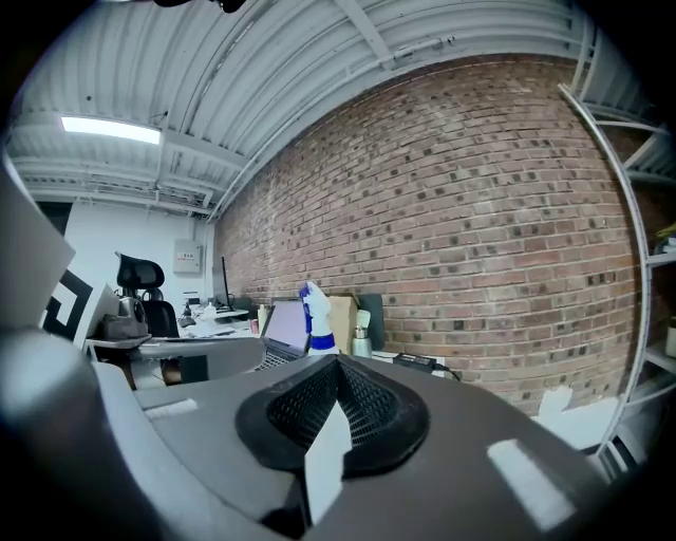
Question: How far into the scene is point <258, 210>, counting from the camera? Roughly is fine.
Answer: I'd estimate 1461 millimeters.

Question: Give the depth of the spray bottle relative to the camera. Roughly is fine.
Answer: About 199 millimeters.

